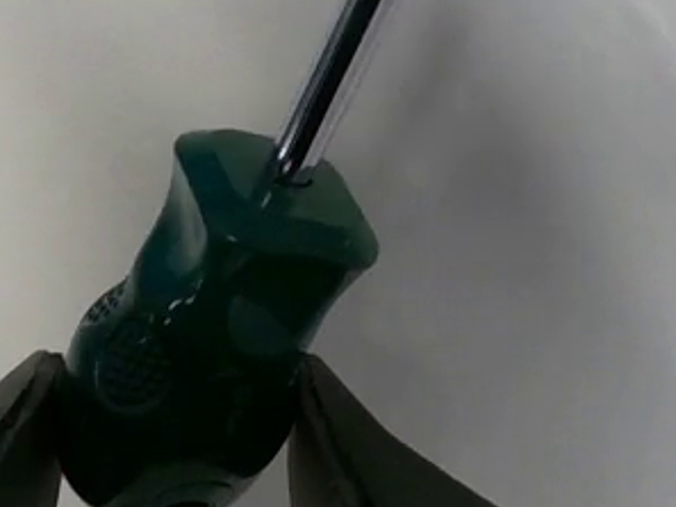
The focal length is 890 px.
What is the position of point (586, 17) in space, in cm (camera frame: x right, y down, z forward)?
(4.2, -4.0, 15.9)

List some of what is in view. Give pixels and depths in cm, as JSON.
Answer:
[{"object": "stubby green screwdriver", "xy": [212, 301], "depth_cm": 11.2}]

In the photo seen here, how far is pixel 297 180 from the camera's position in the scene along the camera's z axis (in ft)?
0.379

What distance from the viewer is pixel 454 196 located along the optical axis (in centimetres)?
17.4

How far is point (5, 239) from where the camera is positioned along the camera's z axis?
0.199m

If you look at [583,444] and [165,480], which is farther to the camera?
[583,444]

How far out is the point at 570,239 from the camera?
0.171 m

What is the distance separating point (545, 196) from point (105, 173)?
90 mm

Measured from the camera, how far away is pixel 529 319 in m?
0.178

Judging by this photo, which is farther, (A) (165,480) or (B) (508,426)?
(B) (508,426)

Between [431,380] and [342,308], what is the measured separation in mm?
23

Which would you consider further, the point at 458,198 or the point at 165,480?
the point at 458,198

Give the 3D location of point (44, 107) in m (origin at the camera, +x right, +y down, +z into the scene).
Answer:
(-0.063, -0.032, 0.187)

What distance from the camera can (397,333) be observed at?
7.27 inches

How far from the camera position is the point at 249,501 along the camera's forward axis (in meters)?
0.206

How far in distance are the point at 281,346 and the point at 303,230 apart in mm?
17

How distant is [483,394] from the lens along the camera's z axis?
0.185 m

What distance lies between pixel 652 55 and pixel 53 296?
5.23 inches
